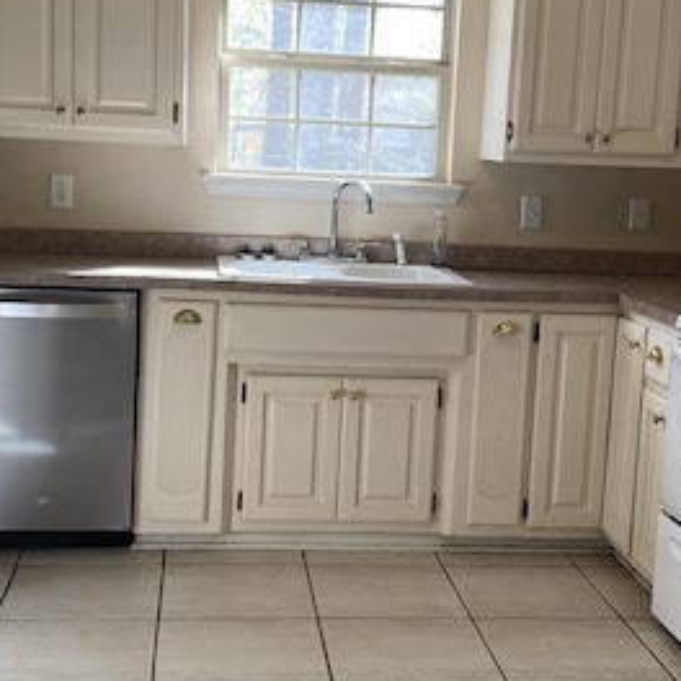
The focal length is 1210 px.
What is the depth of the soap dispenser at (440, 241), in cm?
432.0
